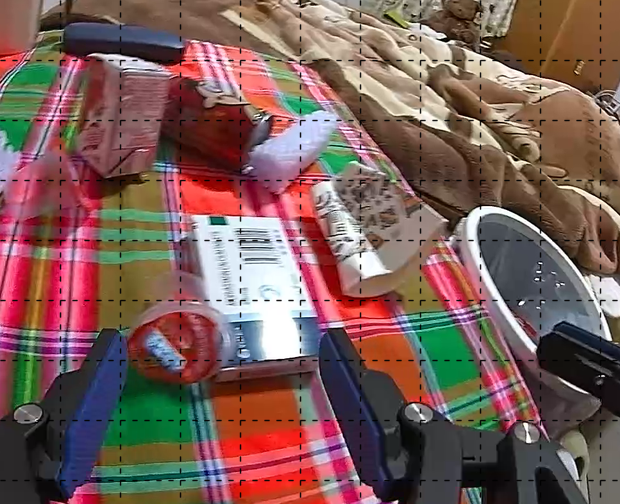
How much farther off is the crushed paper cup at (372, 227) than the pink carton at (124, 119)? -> ~7.3 cm
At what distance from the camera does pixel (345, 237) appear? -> ~25.3 cm
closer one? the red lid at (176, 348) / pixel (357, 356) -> Pixel (357, 356)
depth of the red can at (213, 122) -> ~26.2 cm
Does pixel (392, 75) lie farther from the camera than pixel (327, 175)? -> Yes
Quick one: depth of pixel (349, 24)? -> ~113.7 cm
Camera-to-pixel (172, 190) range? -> ~24.9 cm
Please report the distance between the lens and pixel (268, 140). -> ~27.8 cm
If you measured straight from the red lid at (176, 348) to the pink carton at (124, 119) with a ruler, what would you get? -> ~13.8 cm
